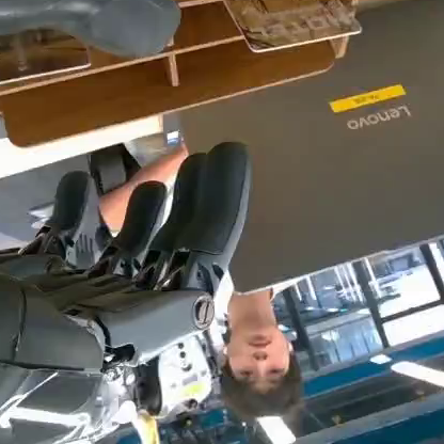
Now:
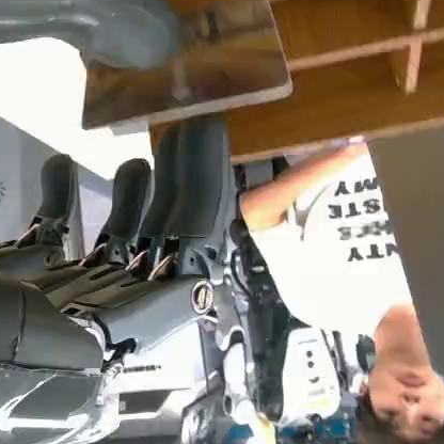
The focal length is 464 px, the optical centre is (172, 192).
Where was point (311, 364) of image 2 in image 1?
[183, 354]
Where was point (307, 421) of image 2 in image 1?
[185, 407]
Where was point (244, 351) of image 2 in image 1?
hidden
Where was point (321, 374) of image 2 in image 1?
[193, 361]
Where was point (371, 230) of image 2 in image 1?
hidden
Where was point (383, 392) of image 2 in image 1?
[239, 356]
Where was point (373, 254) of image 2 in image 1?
hidden
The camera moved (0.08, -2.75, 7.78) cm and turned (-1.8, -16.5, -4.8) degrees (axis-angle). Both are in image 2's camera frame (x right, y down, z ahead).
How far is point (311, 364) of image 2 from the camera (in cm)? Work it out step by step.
In image 1: (183, 354)
Lens distortion: small
Corrected for the turn = (183, 354) rotated by (1.8, 16.5, 4.8) degrees = (307, 351)
Parallax in y = 351 − 364 = -13 px
Pixels from centre = 351 − 192 = 159 px
Depth = (focal length × move down − pixels from centre × move ahead) ÷ parallax = (464 × (-2.75) − 159 × 7.78) ÷ (-13) = (-1276 − 1237.02) ÷ (-13) = -2513.02 ÷ (-13) = 193.3 cm
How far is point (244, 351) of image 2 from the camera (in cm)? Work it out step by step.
In image 1: hidden, so can't triangulate
Depth by eye ≈ 200.5 cm
